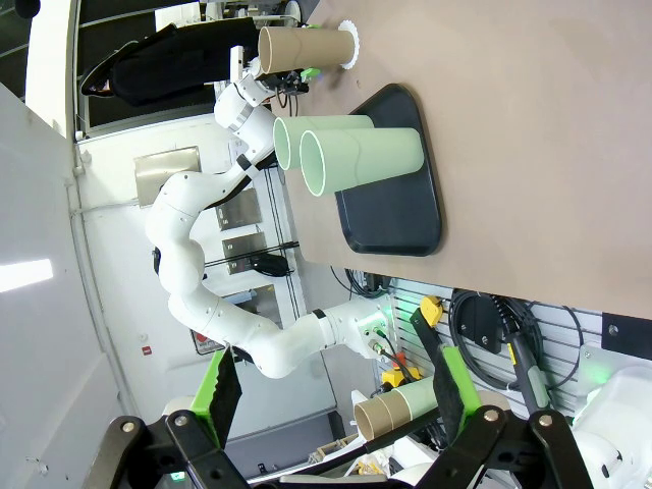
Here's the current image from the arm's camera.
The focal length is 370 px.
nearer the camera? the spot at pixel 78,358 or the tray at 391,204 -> I'd say the tray at 391,204.
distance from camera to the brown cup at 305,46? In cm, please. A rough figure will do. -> 55 cm from the camera.
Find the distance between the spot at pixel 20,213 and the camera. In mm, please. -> 2180 mm from the camera.
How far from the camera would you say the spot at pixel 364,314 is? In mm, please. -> 1013 mm, roughly.
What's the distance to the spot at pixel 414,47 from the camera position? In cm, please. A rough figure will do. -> Estimated at 45 cm.
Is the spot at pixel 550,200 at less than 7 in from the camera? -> No
